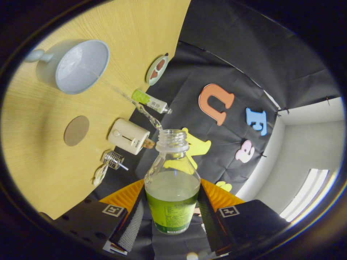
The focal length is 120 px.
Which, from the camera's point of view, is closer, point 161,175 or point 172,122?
point 161,175

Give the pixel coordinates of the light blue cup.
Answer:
(78, 66)

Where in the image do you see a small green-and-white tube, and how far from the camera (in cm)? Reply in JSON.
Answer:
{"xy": [149, 101], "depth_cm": 51.3}

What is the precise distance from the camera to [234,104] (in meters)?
0.841

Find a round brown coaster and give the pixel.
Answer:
(76, 130)

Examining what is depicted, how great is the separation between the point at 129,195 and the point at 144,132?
16.38 inches

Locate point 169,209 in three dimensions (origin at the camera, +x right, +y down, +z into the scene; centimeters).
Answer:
(-0.4, 9.8, 9.5)

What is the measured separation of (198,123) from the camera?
0.814 meters

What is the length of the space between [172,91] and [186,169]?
2.362 ft

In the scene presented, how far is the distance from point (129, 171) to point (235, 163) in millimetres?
917

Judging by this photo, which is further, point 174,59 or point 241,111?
point 241,111

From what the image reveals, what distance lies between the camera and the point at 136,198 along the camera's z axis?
88mm

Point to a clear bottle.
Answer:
[172, 180]

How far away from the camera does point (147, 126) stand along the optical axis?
75.7 cm

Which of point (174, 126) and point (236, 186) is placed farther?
point (236, 186)

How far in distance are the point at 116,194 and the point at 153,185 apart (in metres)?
0.042

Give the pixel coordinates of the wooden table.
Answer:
[37,173]

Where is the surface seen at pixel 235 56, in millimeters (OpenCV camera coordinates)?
(468, -653, 610)

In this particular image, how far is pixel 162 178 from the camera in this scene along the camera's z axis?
0.104 m

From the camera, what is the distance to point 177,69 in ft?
2.347

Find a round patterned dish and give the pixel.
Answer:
(157, 69)

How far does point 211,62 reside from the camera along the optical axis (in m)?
0.730

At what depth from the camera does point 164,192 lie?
0.097 meters
